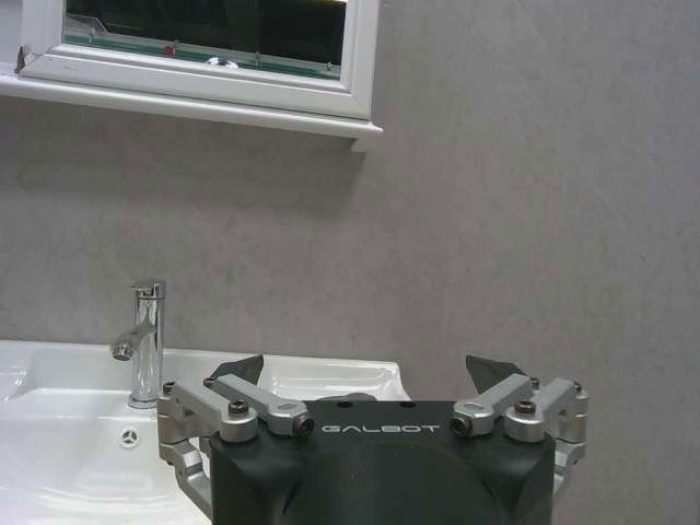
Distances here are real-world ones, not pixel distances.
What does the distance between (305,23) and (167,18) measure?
199mm

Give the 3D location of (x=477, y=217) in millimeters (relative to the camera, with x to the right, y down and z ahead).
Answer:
(242, -87, 775)

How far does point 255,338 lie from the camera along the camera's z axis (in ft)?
2.406

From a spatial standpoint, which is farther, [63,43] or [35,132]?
[35,132]

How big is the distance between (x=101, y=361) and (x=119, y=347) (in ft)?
0.621

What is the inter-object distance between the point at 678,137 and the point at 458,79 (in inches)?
17.95

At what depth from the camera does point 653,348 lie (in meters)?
0.832

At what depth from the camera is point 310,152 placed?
73.0cm

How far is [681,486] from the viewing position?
853mm

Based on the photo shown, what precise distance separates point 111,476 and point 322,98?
0.603 meters

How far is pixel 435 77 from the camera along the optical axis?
0.752 m

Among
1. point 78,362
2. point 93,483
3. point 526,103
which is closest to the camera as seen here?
point 93,483

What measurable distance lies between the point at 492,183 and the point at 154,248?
1.974 ft

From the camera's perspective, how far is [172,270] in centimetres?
71.0

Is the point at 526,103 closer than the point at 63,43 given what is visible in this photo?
No

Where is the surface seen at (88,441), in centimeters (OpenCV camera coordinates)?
(-35.4, 24.4, 58.2)

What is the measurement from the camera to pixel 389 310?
762 mm

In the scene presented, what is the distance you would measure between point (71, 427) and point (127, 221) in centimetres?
31.8

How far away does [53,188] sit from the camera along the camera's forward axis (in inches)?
26.75

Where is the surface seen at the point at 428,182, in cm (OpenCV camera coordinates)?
(14.9, -14.8, 76.0)

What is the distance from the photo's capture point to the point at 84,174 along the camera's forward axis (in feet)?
2.245

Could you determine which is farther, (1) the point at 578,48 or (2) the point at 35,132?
(1) the point at 578,48

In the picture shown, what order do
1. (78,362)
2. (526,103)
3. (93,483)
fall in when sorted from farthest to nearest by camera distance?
(526,103) > (78,362) > (93,483)
